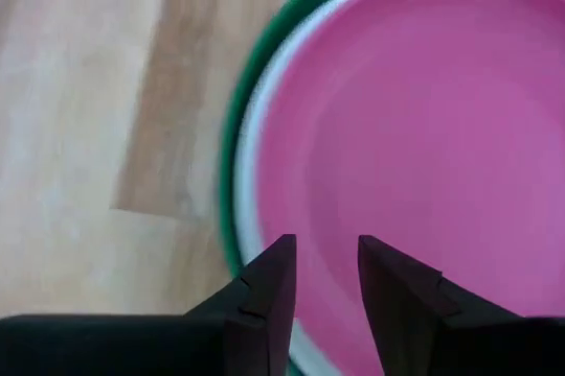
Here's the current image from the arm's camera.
**Question:** How far away from the fingertips is the pink plate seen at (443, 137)?
**Answer:** about 0.104 meters

